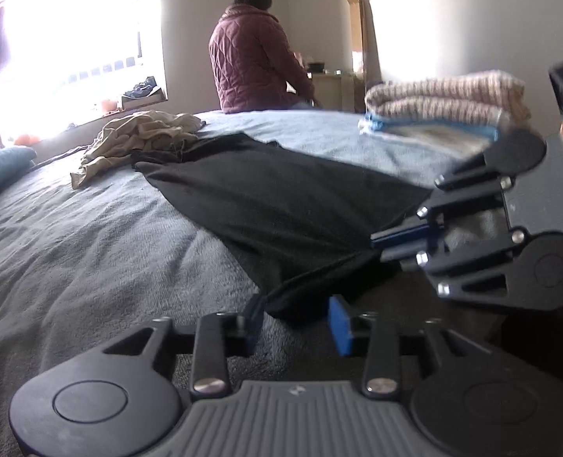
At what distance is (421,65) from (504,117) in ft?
4.908

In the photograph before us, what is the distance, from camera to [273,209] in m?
0.292

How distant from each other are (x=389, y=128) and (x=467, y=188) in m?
0.424

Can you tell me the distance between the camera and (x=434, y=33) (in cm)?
126.7

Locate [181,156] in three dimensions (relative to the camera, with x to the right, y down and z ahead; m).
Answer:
(-0.203, -0.146, 0.557)

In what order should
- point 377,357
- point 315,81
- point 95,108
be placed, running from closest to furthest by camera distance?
1. point 377,357
2. point 315,81
3. point 95,108

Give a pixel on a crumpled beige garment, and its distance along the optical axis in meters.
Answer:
(145, 133), 0.673 meters

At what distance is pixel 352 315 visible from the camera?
4.06 inches

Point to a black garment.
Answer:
[286, 200]

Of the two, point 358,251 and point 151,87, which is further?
point 151,87

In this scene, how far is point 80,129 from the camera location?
1709 millimetres

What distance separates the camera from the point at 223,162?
46.3 cm

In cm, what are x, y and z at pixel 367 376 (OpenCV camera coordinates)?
(2.1, 3.6, 6.3)

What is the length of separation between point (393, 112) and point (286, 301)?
44.7 cm

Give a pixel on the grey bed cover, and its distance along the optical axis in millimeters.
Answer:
(78, 247), 288 millimeters

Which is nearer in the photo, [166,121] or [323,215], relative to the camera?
[323,215]

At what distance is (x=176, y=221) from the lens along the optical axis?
12.44 inches

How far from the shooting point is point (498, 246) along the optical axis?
0.123m

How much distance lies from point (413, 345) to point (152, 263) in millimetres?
226

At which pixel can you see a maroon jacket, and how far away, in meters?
[251, 55], 1.240 meters

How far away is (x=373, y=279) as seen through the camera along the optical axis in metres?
0.196
